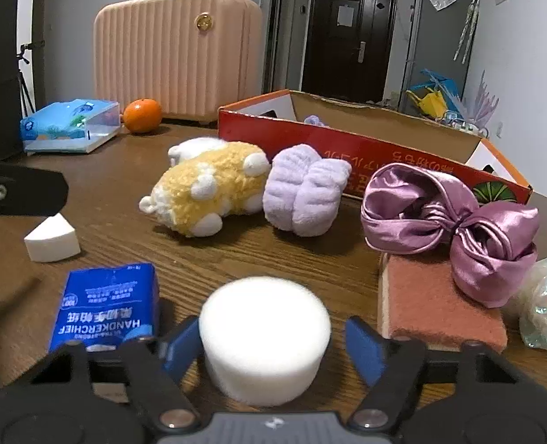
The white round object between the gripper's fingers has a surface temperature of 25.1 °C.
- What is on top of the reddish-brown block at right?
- A purple satin bow
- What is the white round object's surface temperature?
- 25.1 °C
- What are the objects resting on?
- Table
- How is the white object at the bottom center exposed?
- It is very bright, with its top looking washed out.
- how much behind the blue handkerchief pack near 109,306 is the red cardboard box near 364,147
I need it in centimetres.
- 15.1 centimetres.
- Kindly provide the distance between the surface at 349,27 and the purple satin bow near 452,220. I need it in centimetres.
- 483.2 centimetres.
